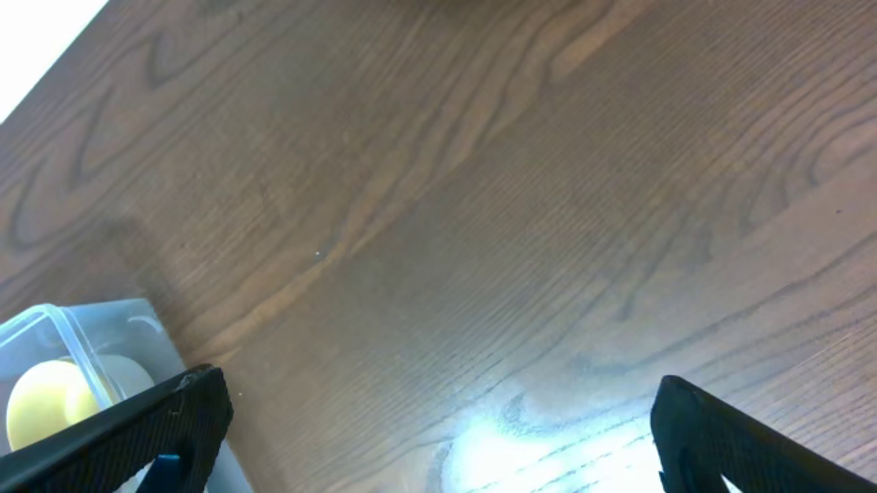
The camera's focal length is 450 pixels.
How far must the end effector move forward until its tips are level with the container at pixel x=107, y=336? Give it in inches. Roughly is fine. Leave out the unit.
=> 10
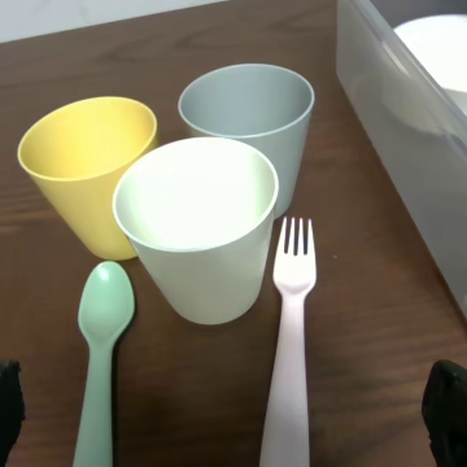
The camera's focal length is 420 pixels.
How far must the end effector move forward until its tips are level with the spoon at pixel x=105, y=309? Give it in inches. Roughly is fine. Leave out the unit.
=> 5
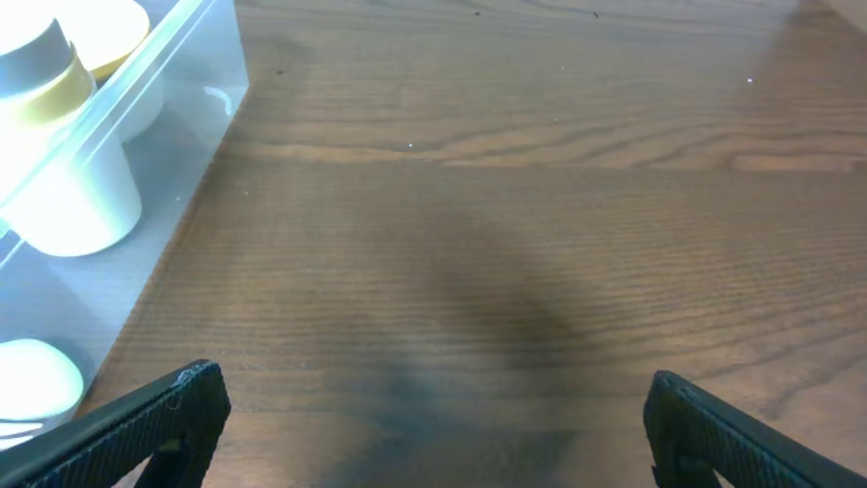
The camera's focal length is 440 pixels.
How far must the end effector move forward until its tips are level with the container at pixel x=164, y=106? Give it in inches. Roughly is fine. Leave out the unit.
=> 6
